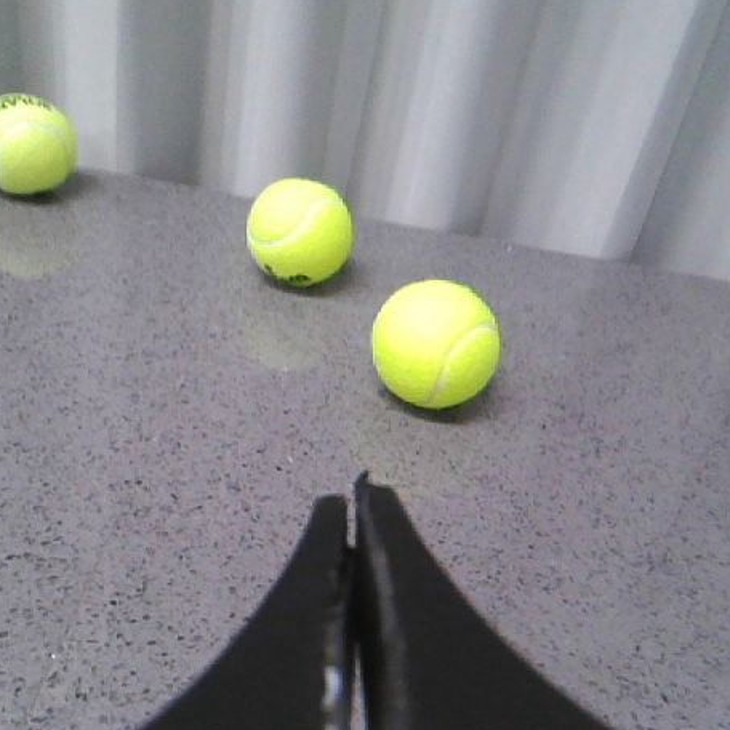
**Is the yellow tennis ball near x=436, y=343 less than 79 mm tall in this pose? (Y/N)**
Y

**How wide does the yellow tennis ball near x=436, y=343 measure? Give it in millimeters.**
Approx. 65 mm

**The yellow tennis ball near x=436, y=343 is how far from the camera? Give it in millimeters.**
Approx. 386 mm

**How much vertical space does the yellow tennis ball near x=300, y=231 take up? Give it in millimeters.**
Approx. 63 mm

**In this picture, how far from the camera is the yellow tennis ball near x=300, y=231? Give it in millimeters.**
Approx. 477 mm

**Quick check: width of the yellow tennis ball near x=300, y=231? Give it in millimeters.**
Approx. 66 mm

